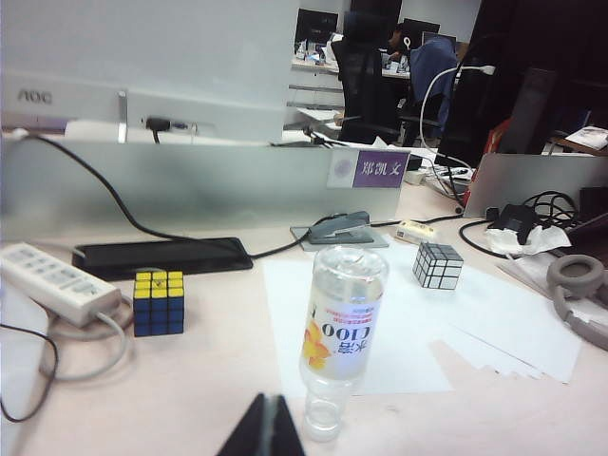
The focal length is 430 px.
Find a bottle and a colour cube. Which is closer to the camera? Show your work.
Bottle: at (349, 275), depth ≈ 34.9 cm
Colour cube: at (159, 290), depth ≈ 52.6 cm
Compare the depths: 34.9 < 52.6
Answer: bottle
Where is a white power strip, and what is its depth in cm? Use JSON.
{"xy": [58, 285], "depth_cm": 53.2}
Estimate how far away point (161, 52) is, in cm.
80.1
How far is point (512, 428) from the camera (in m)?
0.486
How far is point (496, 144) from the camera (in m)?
1.079
